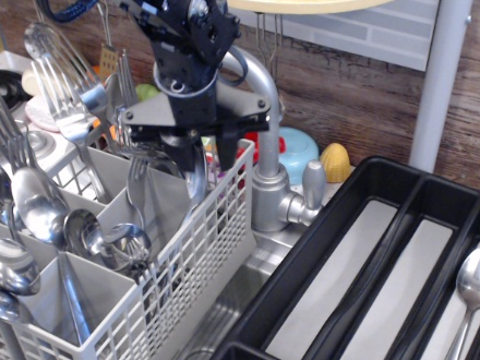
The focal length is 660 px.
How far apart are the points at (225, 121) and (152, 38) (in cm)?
9.6
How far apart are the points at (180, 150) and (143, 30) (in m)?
0.121
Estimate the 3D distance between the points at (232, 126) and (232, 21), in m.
0.086
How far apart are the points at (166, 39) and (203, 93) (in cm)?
4.4
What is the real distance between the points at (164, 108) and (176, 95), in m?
0.050
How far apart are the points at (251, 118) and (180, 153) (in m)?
0.061
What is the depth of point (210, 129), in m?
0.472
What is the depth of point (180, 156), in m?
0.492
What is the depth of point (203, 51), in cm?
37.7
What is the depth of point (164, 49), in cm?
38.8
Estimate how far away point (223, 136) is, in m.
0.469
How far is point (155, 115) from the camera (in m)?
0.456
